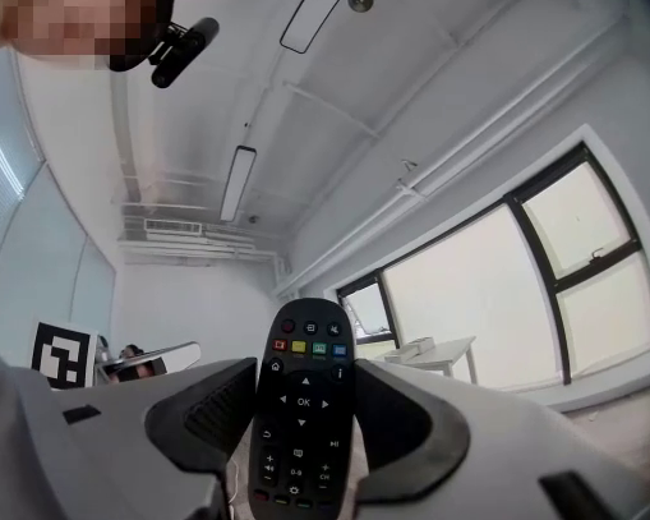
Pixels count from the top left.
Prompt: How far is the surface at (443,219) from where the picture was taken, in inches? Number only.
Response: 63.5

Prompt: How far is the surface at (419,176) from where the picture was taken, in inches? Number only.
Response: 52.2

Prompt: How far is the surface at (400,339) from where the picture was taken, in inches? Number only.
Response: 86.3

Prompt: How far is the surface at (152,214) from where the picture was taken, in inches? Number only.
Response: 96.1

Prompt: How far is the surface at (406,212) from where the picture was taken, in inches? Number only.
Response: 74.5

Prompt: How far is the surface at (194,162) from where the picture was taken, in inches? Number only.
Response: 82.0

